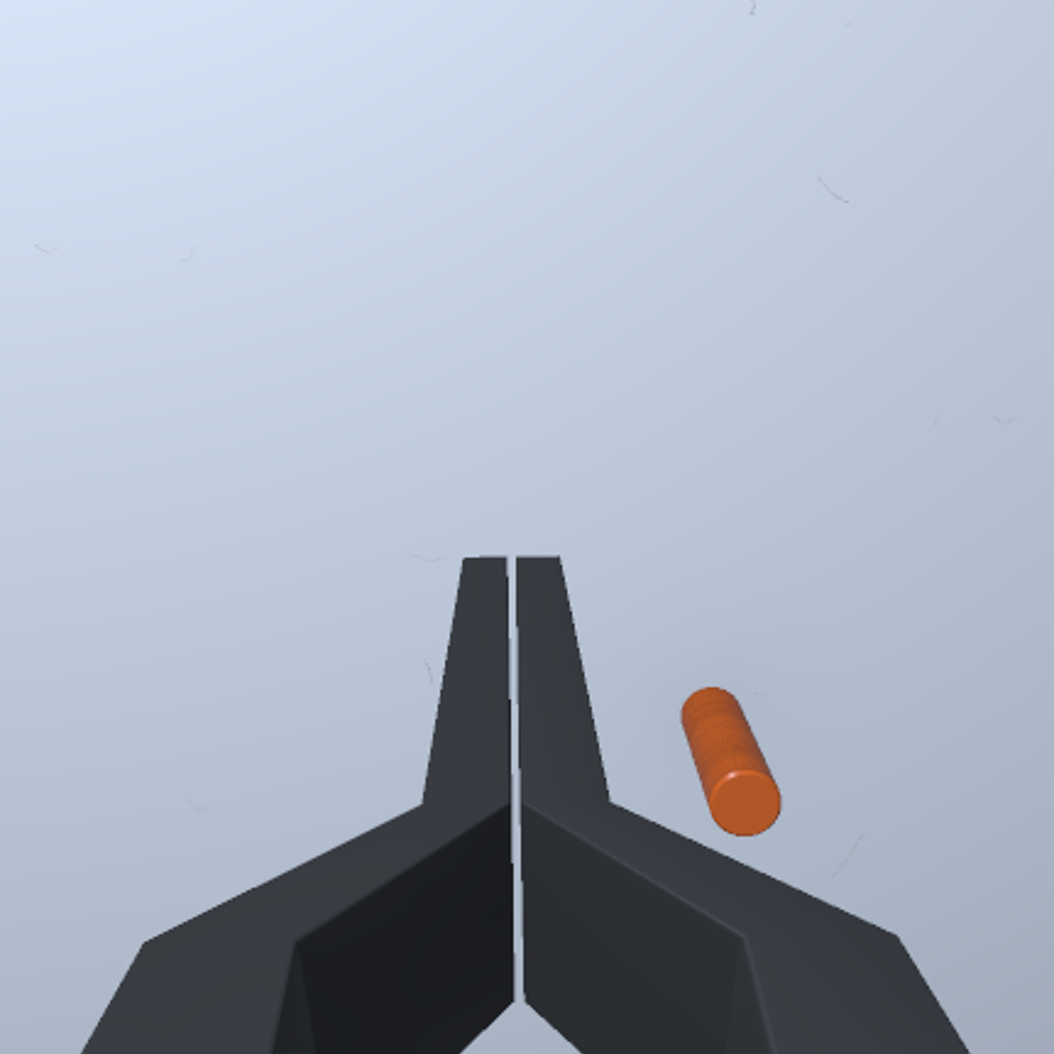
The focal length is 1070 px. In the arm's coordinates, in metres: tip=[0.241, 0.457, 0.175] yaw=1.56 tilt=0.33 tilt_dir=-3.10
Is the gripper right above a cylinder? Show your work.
Cylinder: pixel (729, 764)
Going straight down, the gripper lands at: (520, 387)
Error right in the image ~ 0.048 m
Error up in the image ~ -0.082 m
Image right, in the arm's axes = (cos(yaw), sin(yaw)) = (cos(1.56), sin(1.56)) = (0.011, 1.000)
Image up, in the arm's axes = (-sin(yaw), cos(yaw)) = (-1.000, 0.011)
Move = error right * image right + error up * image up = 0.048 * (0.011, 1.000) + (-0.082) * (-1.000, 0.011) = (0.083, 0.047) m
Target = tip + move = (0.241, 0.457) + (0.083, 0.047) = (0.324, 0.504) m
Distance to move = sqrt(0.083**2 + 0.047**2) = 0.095 m
Lined up (within 0.02 m)? 0.095 >= 0.02, so no
